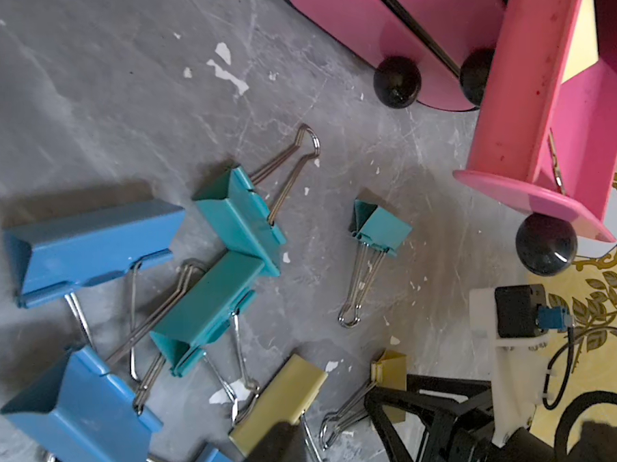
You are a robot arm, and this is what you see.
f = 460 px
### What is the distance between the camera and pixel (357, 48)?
Its depth is about 10.8 inches.

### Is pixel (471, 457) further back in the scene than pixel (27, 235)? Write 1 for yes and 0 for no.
1

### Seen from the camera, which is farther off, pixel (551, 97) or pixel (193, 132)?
Pixel (193, 132) lies farther out.

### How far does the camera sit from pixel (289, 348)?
It's about 11.3 inches away.

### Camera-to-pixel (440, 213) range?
Its depth is about 16.3 inches.

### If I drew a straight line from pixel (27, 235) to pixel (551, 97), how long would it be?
I get 6.9 inches.

